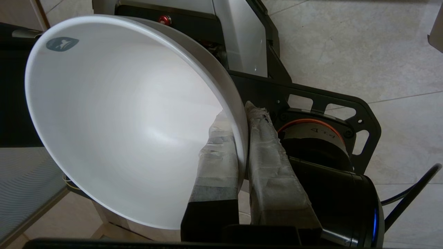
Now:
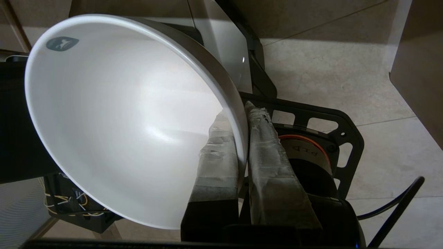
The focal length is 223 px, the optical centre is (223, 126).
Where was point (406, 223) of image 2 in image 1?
[428, 213]
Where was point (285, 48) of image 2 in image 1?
[310, 11]
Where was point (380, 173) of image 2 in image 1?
[404, 155]
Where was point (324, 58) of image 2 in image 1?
[353, 22]
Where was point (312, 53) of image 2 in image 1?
[339, 15]
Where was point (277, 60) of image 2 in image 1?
[300, 24]
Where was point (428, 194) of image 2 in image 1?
out of view
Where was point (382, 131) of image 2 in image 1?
[411, 107]
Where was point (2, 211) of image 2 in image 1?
[12, 180]
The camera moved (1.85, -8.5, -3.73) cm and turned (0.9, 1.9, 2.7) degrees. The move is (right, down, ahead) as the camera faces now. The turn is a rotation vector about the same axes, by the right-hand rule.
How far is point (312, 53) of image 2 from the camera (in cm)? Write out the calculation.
In image 1: (339, 15)
Lens distortion: small
Without the rotation = (339, 15) rotated by (-0.9, -1.9, -2.7) degrees = (324, 16)
Parallax in y = 16 − 53 = -37 px
Pixels from centre = 16 − 126 = -110 px
Depth = (focal length × move down − pixels from centre × move ahead) / parallax = (223 × (-8.5) − (-110) × (-3.73)) / (-37) = (-1895.5 − 410.3) / (-37) = -2305.8 / (-37) = 62.3 cm
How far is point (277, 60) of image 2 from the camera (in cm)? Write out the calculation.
In image 1: (300, 24)
Lens distortion: small
Without the rotation = (300, 24) rotated by (-0.9, -1.9, -2.7) degrees = (287, 26)
Parallax in y = 26 − 60 = -34 px
Pixels from centre = 26 − 126 = -100 px
Depth = (focal length × move down − pixels from centre × move ahead) / parallax = (223 × (-8.5) − (-100) × (-3.73)) / (-34) = (-1895.5 − 373) / (-34) = -2268.5 / (-34) = 66.7 cm
